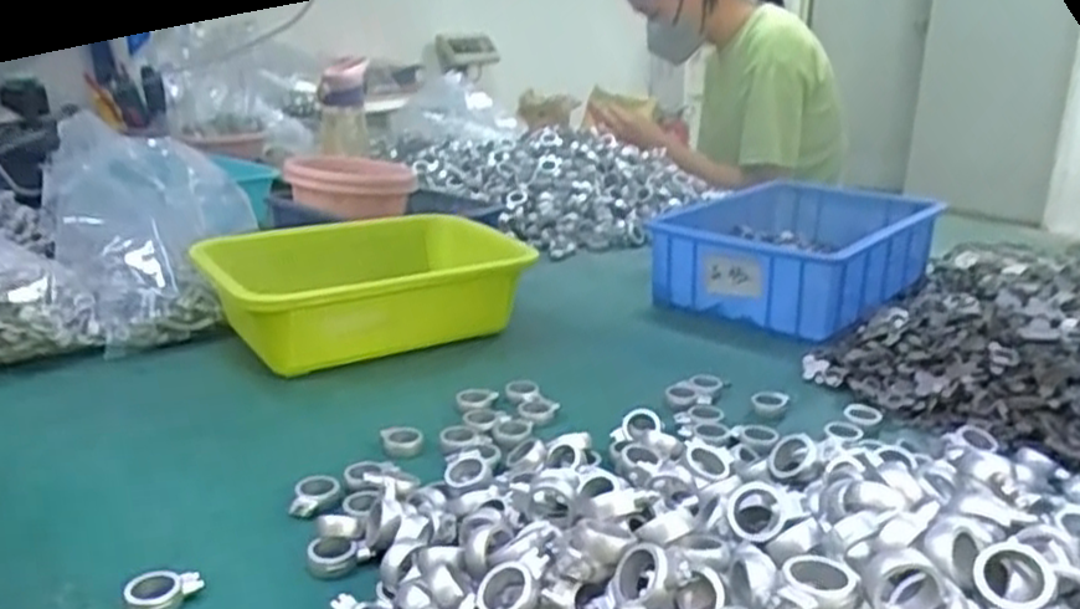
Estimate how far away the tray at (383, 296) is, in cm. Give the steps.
Edge pixels: (216, 296), (538, 258)
Actual size ≈ 28.5 cm
Size in the image = √((538 - 216)² + (296 - 258)²) = 324 px
Focal length ≈ 860 px
Depth = focal length × actual size / size in the image = 860 × 28.5 / 324 = 75.6 cm
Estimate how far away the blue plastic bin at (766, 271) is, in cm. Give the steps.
Edge pixels: (646, 224), (928, 262)
Actual size ≈ 29.9 cm
Size in the image = √((928 - 646)² + (262 - 224)²) = 285 px
Depth = focal length × actual size / size in the image = 860 × 29.9 / 285 = 90.2 cm
